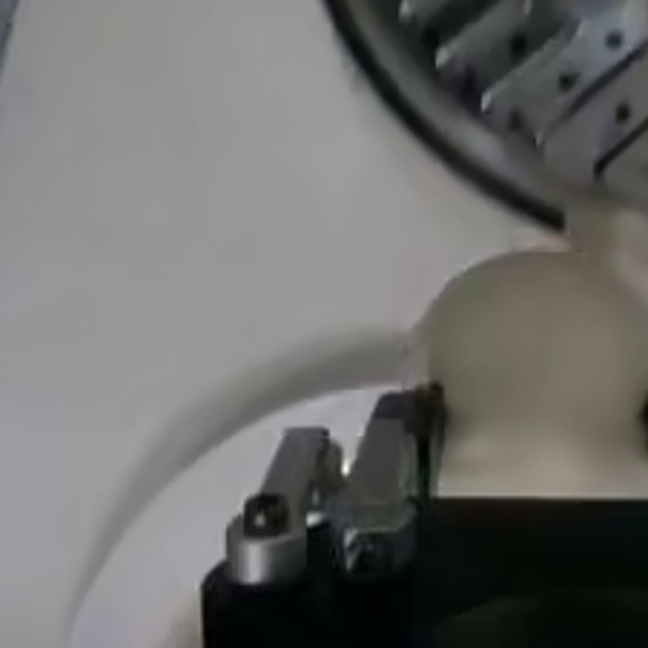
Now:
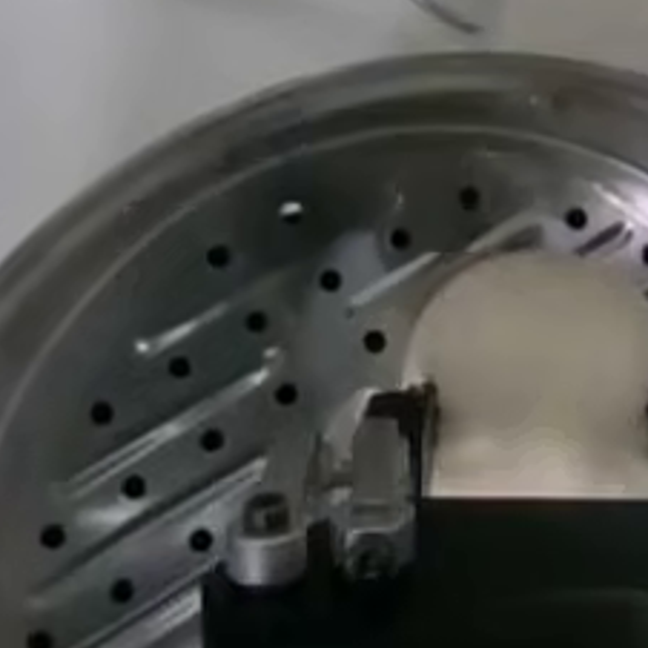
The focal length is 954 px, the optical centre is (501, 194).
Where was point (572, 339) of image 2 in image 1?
moved
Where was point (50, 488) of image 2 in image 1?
out of view
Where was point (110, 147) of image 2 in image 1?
out of view
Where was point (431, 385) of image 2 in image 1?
on the gripper
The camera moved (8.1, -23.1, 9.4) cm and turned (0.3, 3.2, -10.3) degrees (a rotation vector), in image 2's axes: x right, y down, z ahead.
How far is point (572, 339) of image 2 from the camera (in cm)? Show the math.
Same point in image 1: it moved, so can't triangulate
Estimated depth ~ 23.9 cm
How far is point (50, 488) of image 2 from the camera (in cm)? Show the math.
Same point in image 1: out of view, so can't triangulate
Estimated depth ~ 26.2 cm
